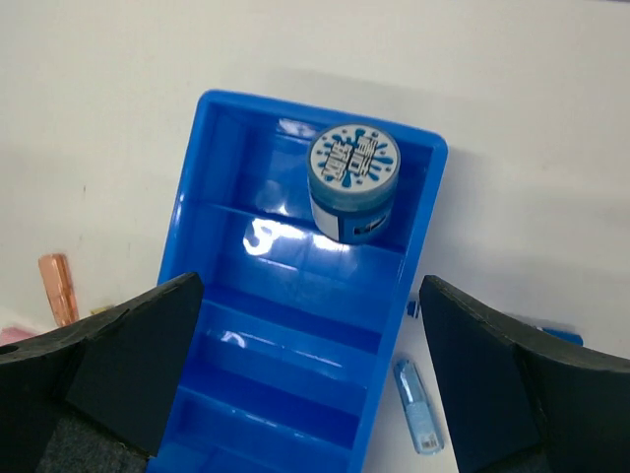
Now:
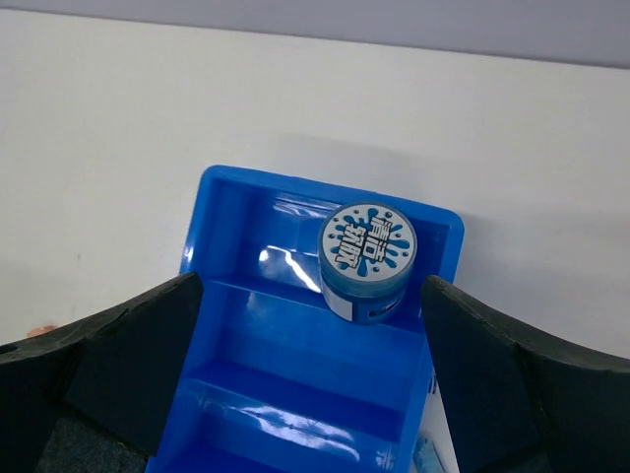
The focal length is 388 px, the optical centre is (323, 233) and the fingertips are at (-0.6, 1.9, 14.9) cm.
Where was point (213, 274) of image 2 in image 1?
[211, 196]
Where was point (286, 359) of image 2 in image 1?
[279, 283]
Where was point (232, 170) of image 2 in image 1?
[229, 95]
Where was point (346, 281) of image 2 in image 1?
[331, 192]
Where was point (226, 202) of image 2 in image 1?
[224, 129]
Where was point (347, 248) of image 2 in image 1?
[334, 163]
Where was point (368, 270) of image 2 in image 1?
[351, 183]
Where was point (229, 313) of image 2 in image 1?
[227, 241]
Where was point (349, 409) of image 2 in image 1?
[333, 329]
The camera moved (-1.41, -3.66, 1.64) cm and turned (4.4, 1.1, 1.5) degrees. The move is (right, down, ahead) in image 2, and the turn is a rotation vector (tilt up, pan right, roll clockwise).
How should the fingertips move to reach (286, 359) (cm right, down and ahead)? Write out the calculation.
Same point in image 1: (279, 283)
Lens distortion: small
With the camera's turn undone = (279, 283) rotated by (-4.4, -1.1, -1.5) degrees = (273, 315)
Parallax in y = 315 - 359 = -44 px
Pixels from centre = 315 - 233 = 82 px
Depth = (focal length · move down - pixels from centre · move ahead) / parallax = (388 · (-3.66) - 82 · 1.64) / (-44) = (-1420.08 - 134.48) / (-44) = -1554.56 / (-44) = 35.3 cm
Right of the camera = (x - centre x) · depth / focal length = (286 - 323) · 35.3 / 388 = -3.4 cm
Down from the camera = (y - centre y) · depth / focal length = (359 - 233) · 35.3 / 388 = 11.5 cm
Offset = (right, down, depth) - fingertips = (-3.4, 11.5, 35.3) - (-0.6, 1.9, 14.9) = (-2.8, 9.6, 20.4) cm
Between the fingers? no
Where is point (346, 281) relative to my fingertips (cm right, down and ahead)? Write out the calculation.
Same point in image 1: (331, 192)
Lens distortion: small
With the camera's turn undone = (331, 192) rotated by (-4.4, -1.1, -1.5) degrees = (323, 222)
Parallax in y = 222 - 281 = -59 px
Pixels from centre = 222 - 233 = -11 px
Depth = (focal length · move down - pixels from centre · move ahead) / parallax = (388 · (-3.66) - (-11) · 1.64) / (-59) = (-1420.08 - (-18.04)) / (-59) = -1402.04 / (-59) = 23.8 cm
Right of the camera = (x - centre x) · depth / focal length = (346 - 323) · 23.8 / 388 = 1.4 cm
Down from the camera = (y - centre y) · depth / focal length = (281 - 233) · 23.8 / 388 = 2.9 cm
Offset = (right, down, depth) - fingertips = (1.4, 2.9, 23.8) - (-0.6, 1.9, 14.9) = (2.0, 1.0, 8.9) cm
Between the fingers? no
